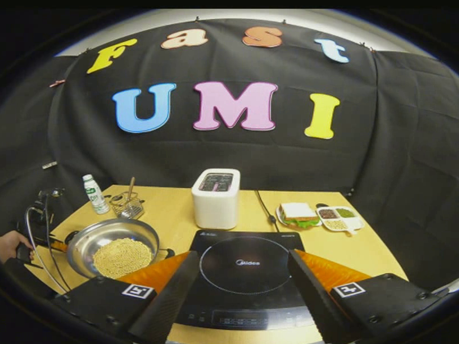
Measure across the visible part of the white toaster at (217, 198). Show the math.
Physical size ≈ 11.5 cm
Edge pixels: (192, 197), (238, 200)
Size in the image = √((238 − 192)² + (200 − 197)²) = 46 px
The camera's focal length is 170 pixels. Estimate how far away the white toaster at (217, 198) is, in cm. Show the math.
Depth = focal length × physical size ÷ size in the image = 170 × 11.5 ÷ 46 = 42.5 cm
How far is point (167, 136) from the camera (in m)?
0.701
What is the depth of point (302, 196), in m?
0.700
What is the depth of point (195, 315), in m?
0.208
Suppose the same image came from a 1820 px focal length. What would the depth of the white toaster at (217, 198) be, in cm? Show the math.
Depth = focal length × physical size ÷ size in the image = 1820 × 11.5 ÷ 46 = 455.0 cm
